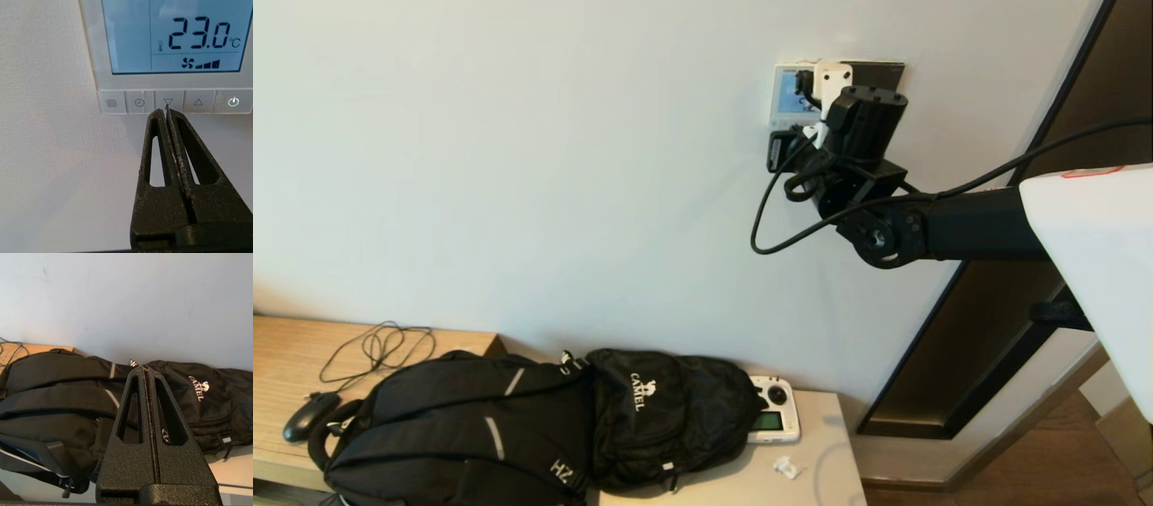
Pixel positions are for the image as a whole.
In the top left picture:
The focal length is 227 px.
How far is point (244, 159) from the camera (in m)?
0.17
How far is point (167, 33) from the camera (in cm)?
10.5
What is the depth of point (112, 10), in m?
0.10
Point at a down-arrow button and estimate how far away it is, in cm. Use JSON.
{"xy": [170, 97], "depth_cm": 12.4}
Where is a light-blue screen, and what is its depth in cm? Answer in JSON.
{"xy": [176, 34], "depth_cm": 10.5}
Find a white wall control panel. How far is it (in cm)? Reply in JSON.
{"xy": [177, 84], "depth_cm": 11.9}
